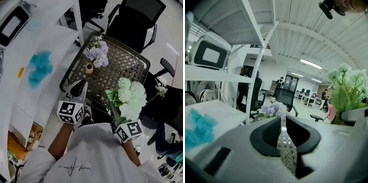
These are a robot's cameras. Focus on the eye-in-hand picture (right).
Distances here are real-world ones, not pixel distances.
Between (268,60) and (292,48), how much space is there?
2201 millimetres

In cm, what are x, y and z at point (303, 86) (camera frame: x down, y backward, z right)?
(-36.1, -402.7, 213.8)

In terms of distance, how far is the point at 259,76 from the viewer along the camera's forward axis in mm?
3913

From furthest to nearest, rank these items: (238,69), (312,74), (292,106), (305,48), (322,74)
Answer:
(312,74) > (322,74) > (305,48) > (292,106) > (238,69)

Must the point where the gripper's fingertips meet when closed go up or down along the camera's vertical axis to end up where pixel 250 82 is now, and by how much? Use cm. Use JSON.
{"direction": "up", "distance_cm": 14.2}

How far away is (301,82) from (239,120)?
14.515 ft

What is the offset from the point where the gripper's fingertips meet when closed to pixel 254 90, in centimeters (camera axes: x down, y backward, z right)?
(-6.7, -78.8, -40.0)

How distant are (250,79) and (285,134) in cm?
60.2

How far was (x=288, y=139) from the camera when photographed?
0.343 meters

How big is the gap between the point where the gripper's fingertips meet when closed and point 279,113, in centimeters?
12.9

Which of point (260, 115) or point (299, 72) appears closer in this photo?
point (260, 115)

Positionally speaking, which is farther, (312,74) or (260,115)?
(312,74)

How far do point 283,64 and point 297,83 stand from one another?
1.840m

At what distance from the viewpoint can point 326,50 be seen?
128.7 cm

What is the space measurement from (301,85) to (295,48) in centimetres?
280.1

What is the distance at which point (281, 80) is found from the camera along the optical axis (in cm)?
341.2

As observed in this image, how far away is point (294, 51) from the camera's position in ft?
7.261

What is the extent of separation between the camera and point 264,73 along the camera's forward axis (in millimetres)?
3855

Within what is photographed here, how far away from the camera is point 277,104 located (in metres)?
0.272

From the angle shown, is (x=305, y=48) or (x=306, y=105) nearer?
(x=305, y=48)

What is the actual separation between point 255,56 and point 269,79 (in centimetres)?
216.0

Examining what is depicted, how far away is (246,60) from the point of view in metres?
3.748

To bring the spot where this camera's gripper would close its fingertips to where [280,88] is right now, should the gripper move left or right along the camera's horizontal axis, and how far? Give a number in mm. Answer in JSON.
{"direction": "right", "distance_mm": 80}

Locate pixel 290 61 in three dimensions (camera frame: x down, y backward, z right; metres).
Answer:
(-1.968, -3.192, 0.895)

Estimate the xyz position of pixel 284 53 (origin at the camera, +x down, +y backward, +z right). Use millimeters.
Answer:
(-2146, -2642, 392)

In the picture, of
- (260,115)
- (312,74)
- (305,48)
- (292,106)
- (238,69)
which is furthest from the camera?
(312,74)

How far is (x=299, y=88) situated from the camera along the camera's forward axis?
4.080 meters
